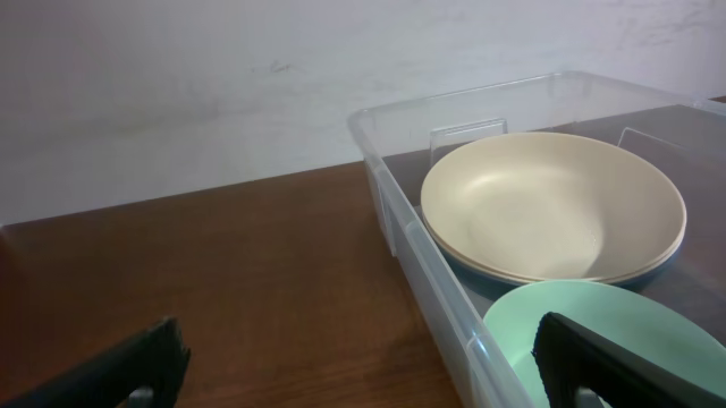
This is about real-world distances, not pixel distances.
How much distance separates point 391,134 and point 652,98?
0.248 metres

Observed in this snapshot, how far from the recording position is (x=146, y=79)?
53.3 centimetres

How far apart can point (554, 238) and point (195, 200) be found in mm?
522

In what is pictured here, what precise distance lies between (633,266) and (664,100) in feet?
0.538

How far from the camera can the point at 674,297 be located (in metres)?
0.299

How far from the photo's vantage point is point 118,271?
17.81 inches

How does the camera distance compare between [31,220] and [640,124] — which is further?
[31,220]

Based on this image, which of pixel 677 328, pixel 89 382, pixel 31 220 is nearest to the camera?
pixel 89 382

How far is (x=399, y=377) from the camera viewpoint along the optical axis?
27.6 cm

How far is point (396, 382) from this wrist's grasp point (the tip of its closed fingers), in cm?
20.4

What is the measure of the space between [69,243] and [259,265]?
0.329 m

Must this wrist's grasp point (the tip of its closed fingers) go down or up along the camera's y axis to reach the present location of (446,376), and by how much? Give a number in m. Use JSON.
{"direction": "down", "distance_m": 0.093}

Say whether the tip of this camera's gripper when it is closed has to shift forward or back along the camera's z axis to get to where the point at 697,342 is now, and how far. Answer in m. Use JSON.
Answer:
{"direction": "forward", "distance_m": 0.096}

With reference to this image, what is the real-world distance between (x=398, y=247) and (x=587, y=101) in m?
0.270

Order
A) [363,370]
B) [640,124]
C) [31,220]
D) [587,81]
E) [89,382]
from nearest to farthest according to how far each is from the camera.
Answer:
1. [89,382]
2. [363,370]
3. [640,124]
4. [587,81]
5. [31,220]

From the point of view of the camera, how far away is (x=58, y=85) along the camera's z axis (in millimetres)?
523

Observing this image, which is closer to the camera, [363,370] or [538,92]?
[363,370]

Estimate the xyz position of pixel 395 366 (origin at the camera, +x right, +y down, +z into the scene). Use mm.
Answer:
(25, 125, 284)

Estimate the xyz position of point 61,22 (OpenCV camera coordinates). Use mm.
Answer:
(-404, -245, 488)

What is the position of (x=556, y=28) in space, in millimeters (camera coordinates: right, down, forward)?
(301, -275, 569)

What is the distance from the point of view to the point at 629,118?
36.0 centimetres

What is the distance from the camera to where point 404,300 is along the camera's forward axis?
34.2 cm

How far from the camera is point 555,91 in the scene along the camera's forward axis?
42.3 cm

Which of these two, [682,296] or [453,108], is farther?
[453,108]

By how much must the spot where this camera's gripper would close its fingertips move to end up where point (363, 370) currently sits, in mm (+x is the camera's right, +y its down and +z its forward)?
(1, 95, 191)

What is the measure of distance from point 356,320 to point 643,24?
25.54 inches

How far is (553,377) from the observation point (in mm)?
88
